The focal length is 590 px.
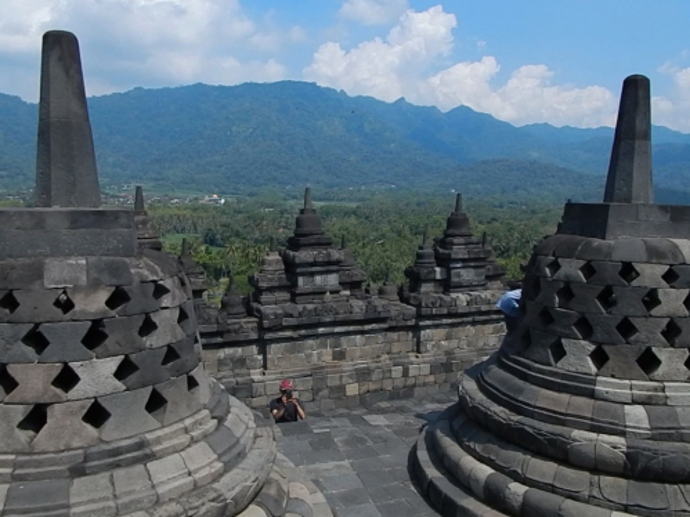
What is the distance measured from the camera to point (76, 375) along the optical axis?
3472 mm

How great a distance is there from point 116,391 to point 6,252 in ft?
3.56

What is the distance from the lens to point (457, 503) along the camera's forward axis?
5.15m

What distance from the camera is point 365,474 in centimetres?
618

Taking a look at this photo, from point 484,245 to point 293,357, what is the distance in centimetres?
511

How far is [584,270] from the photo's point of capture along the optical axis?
5212mm

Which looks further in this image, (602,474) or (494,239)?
(494,239)

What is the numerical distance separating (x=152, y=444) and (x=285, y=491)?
1.09 m

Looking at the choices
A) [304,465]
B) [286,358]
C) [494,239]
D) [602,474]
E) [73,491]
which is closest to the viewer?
[73,491]

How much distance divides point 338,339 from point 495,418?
4423mm

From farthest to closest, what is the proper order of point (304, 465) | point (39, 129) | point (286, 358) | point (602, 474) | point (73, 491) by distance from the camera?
point (286, 358), point (304, 465), point (602, 474), point (39, 129), point (73, 491)

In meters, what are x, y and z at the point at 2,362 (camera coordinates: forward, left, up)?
(3.42, 1.98, -0.60)

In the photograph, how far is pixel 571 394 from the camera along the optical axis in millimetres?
5101

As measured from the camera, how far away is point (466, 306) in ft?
34.3

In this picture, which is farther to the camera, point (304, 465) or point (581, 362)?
point (304, 465)

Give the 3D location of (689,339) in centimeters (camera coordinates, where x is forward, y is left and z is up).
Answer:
(497, -293, -69)

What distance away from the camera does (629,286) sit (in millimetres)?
5001

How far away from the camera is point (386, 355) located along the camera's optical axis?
9.91 meters

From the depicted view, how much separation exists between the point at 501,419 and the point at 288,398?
3514 millimetres

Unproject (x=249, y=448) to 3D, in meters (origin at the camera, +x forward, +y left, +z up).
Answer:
(4.14, 0.67, -1.33)

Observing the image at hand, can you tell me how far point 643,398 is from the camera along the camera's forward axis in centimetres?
488

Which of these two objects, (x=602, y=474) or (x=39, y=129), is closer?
(x=39, y=129)

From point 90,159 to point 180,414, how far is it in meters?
1.80
